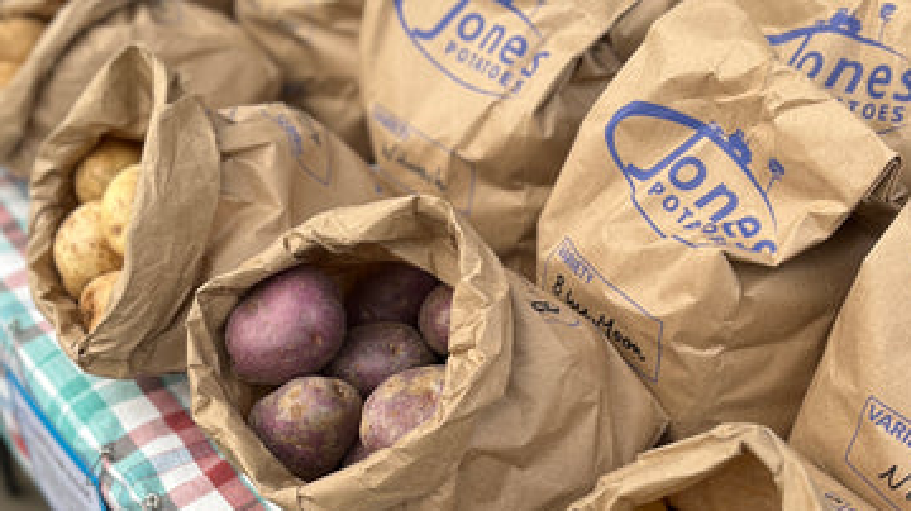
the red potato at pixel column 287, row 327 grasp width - 6cm.
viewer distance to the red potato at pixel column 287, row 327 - 80cm.
